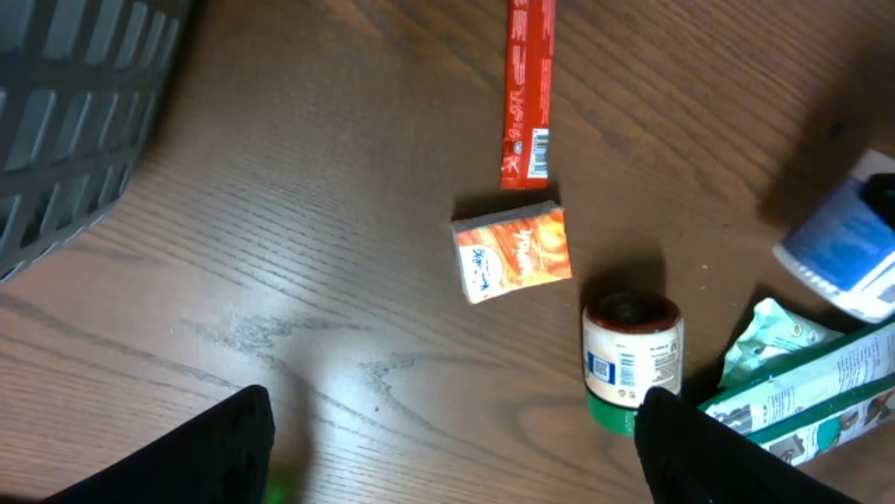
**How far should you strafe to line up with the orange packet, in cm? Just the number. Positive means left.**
-3.9

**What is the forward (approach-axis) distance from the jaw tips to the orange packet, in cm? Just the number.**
19.5

